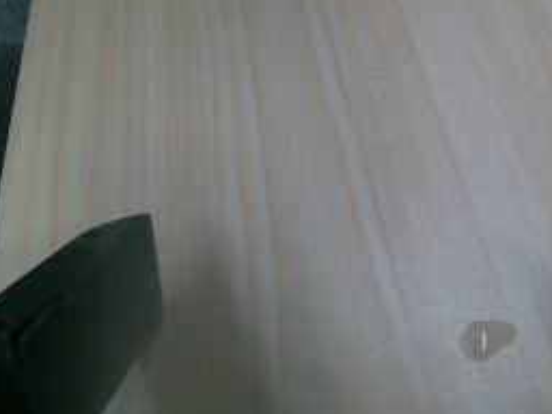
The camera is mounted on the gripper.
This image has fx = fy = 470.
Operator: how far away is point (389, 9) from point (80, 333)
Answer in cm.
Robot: 11.4
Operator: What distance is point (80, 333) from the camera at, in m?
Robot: 0.070
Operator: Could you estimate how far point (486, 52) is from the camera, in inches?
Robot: 4.7
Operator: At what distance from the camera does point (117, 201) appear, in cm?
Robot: 11.3
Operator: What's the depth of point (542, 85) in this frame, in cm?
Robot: 11.3
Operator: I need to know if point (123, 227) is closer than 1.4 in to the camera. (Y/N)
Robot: N
